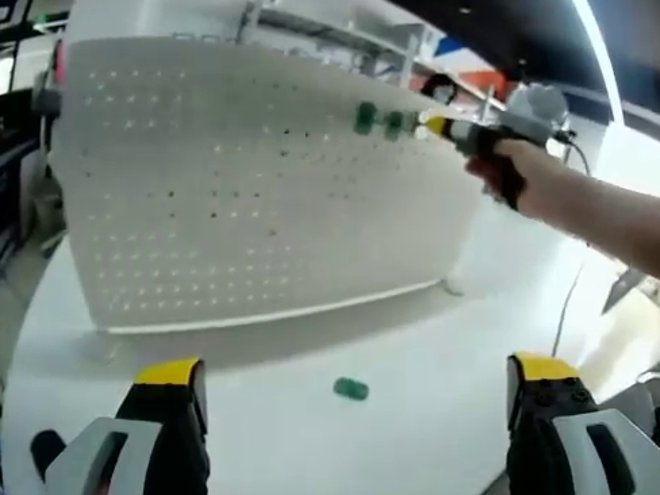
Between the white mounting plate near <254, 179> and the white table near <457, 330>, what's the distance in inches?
Around 17.3 inches

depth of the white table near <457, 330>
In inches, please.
Around 19.3 inches

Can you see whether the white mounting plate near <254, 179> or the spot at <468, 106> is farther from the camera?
The spot at <468, 106>

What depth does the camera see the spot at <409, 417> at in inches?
Around 12.4 inches

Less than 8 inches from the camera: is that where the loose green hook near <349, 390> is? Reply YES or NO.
NO

